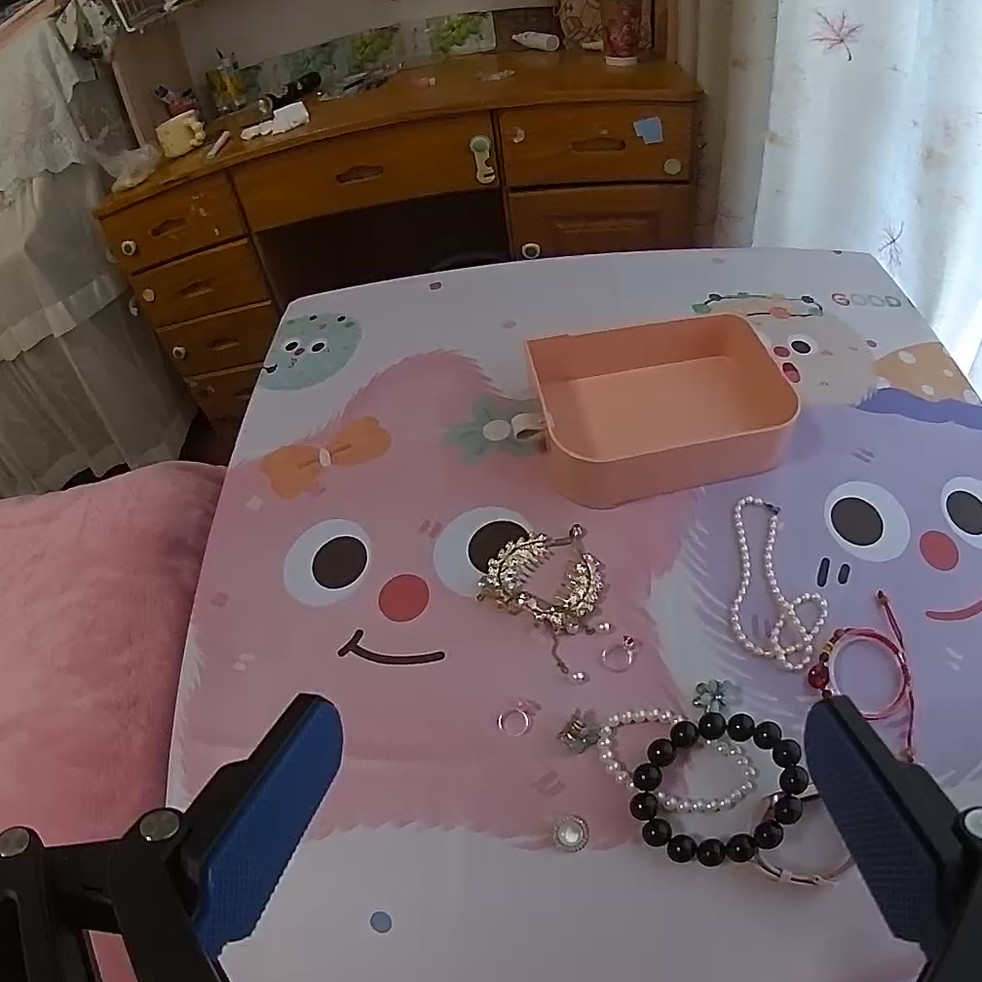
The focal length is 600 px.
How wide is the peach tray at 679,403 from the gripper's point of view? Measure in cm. 18.5 cm
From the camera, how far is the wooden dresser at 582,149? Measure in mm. 879 mm
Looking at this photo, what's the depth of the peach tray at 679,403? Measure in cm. 45.3 cm
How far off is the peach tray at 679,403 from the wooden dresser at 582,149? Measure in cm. 69.1 cm
